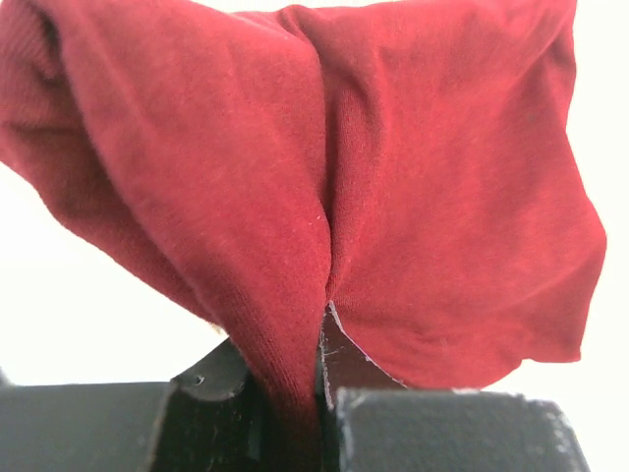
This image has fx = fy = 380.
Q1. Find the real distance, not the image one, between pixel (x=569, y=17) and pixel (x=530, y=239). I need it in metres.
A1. 0.121 m

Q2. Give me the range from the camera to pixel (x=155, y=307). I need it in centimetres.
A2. 18.7 cm

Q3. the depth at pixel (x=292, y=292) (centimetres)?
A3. 10.3 cm

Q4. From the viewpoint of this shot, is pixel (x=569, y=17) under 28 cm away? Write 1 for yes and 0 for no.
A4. 1

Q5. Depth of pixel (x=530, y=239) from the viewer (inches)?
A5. 8.3 in

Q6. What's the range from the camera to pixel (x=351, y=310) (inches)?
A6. 6.4 in

